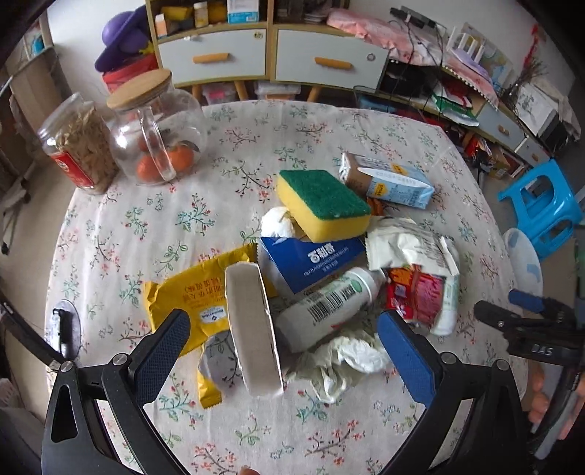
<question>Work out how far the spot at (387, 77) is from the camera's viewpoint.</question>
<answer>~0.575 m.</answer>
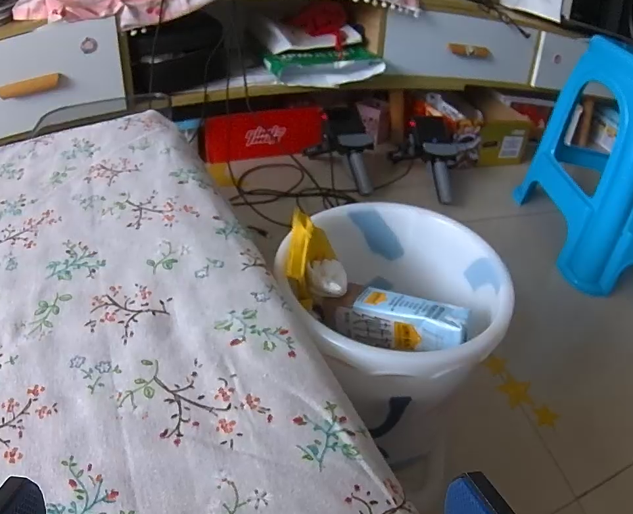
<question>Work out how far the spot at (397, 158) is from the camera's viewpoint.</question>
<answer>~1.138 m.</answer>
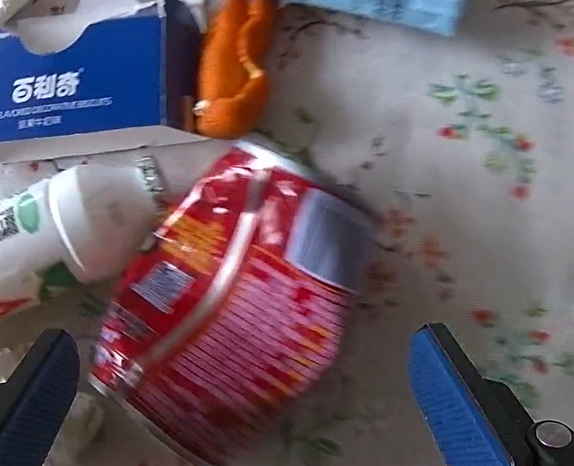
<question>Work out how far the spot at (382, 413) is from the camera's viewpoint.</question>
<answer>~0.141 m.</answer>
